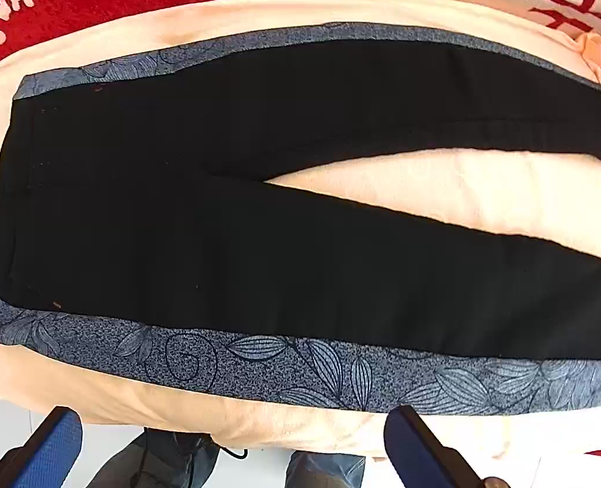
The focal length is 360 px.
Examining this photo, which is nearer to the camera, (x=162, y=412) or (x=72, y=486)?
(x=162, y=412)

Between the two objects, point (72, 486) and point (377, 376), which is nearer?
point (377, 376)

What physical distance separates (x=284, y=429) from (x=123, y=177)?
0.306 m

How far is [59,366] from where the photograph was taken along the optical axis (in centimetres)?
32.5

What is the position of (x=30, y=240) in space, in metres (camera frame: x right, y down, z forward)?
(-0.294, -0.016, 0.319)

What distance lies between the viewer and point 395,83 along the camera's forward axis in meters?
0.341

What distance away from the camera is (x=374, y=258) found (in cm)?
28.5

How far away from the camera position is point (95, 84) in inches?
14.80

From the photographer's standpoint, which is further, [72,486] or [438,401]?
[72,486]

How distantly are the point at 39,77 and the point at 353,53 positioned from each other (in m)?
0.408

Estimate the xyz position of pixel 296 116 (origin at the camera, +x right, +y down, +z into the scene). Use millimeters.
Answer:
(0, -124, 336)

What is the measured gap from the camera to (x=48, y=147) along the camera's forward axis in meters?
0.347

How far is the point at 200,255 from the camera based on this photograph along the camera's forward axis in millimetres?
295

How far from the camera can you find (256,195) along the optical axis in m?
0.289

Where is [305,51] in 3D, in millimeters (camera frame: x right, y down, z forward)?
(15, -216, 362)

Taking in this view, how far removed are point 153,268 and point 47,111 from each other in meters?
0.278

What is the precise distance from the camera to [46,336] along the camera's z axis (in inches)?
11.98

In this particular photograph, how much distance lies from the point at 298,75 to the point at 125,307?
0.294 meters

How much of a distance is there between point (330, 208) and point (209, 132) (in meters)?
0.149

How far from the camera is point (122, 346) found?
310 mm

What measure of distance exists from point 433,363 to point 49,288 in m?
0.382
